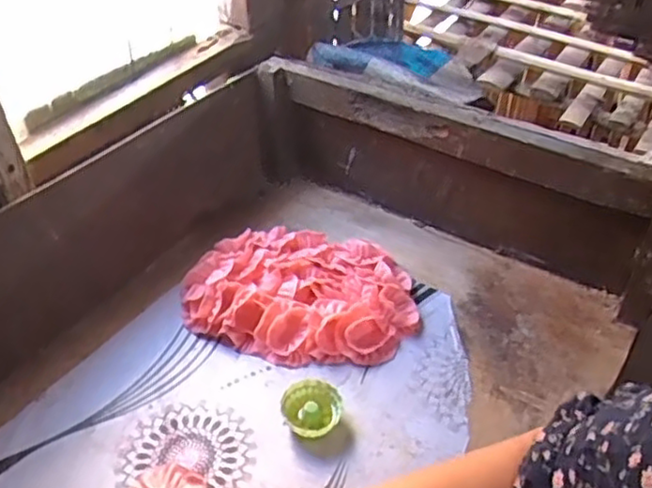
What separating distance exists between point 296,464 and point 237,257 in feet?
0.888

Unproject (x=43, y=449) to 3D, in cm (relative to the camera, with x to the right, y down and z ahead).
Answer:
(-27.8, 20.3, 67.8)

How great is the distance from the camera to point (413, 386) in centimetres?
73.2

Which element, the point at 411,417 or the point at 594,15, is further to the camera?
the point at 594,15

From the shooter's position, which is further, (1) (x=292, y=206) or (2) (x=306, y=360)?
(1) (x=292, y=206)

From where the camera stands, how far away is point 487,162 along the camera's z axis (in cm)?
79.0

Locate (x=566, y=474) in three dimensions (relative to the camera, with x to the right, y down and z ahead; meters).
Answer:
(0.120, 0.115, 0.346)

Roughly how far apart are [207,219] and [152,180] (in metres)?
0.124

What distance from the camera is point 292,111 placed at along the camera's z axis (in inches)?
36.62

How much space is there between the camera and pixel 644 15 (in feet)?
2.551

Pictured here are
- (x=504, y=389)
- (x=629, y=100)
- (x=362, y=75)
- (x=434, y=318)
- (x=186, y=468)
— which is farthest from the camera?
(x=362, y=75)

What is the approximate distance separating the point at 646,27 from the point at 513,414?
466 millimetres

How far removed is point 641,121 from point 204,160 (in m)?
0.588

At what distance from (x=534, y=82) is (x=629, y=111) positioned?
0.434 ft

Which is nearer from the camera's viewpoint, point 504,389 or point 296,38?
point 504,389

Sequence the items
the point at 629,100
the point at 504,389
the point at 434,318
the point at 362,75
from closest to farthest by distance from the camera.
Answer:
1. the point at 504,389
2. the point at 434,318
3. the point at 629,100
4. the point at 362,75

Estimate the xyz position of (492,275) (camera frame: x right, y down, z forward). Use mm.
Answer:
(209, 39, 861)

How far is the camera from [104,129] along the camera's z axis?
2.875ft

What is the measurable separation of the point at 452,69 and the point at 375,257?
1.138ft

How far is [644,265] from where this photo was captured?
2.392 ft

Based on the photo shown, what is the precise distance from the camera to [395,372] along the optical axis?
2.433 ft

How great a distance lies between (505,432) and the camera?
0.690 m

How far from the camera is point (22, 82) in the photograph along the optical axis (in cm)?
126.4
